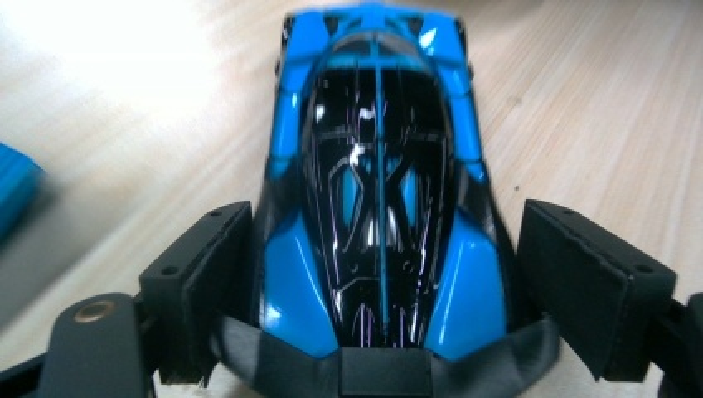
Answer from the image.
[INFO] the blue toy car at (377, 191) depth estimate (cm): 8
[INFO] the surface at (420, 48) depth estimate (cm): 11
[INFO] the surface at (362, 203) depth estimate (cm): 8
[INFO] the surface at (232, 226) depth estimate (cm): 8
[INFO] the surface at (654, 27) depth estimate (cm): 17
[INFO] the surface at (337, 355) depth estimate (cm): 6
